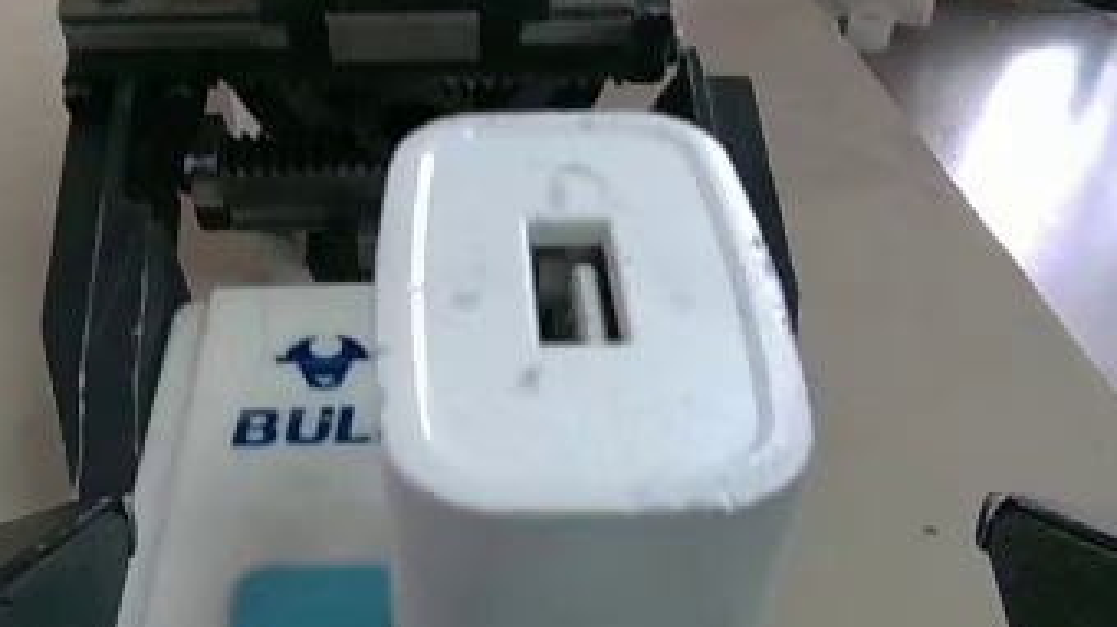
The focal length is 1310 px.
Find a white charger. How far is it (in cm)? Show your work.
Pixel: (599, 421)
Edge pixels: (395, 537), (789, 515)
Size in the image = √((789 - 395)² + (537 - 515)²) = 395 px
True size ≈ 2.3 cm
Depth = focal length × true size / size in the image = 1310 × 2.3 / 395 = 7.6 cm
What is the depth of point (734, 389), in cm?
7.8
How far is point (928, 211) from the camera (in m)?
0.232
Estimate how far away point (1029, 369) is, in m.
0.201
